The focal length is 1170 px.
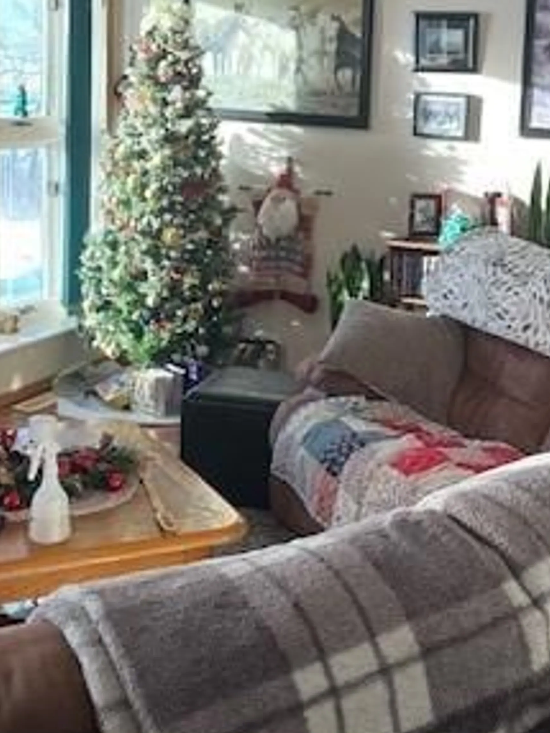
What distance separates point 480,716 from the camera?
1.40 metres

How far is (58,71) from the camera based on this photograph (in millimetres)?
5614

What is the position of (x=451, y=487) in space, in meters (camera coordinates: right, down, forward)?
(0.26, 0.17, 1.70)

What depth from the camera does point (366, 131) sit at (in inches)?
210

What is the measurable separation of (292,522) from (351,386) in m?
0.49

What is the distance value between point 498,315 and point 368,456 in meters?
0.85

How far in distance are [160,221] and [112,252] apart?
287 mm

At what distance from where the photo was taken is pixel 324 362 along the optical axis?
13.6 feet

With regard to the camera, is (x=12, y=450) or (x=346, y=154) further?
(x=346, y=154)

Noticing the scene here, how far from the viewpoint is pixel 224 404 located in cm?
416

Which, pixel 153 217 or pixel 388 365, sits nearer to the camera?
pixel 388 365

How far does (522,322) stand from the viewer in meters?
3.94

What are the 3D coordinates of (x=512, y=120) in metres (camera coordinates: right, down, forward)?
(1.05, -1.08, 5.03)

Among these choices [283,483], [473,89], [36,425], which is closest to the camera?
[36,425]

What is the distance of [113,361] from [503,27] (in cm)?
242

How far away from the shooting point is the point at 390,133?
530cm

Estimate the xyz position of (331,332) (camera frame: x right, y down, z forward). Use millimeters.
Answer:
(264, -162, 5464)

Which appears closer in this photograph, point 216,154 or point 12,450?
point 12,450

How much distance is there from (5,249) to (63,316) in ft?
1.60

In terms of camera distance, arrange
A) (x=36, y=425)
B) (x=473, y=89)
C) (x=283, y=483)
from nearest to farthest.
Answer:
(x=36, y=425), (x=283, y=483), (x=473, y=89)

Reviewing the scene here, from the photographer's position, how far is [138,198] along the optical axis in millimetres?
5134

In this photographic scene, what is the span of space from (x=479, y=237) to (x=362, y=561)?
311cm

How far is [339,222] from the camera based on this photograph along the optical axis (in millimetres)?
5470
